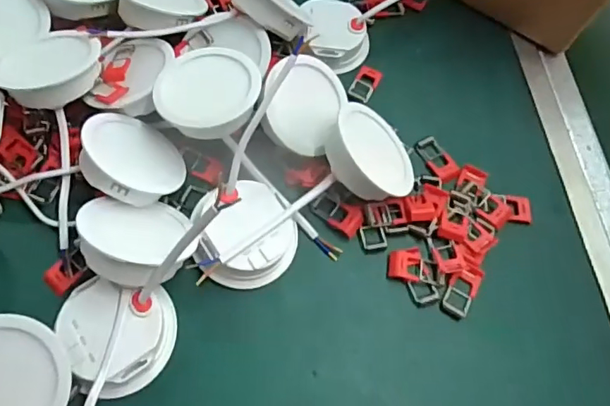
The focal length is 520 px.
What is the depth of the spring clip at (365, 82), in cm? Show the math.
Opposite edges: (373, 68), (356, 100)
Physical span ≈ 3.0 cm
Span in pixels = √((373 - 356)² + (100 - 68)²) = 36 px
Depth = focal length × physical span / span in pixels = 520 × 3.0 / 36 = 43.3 cm
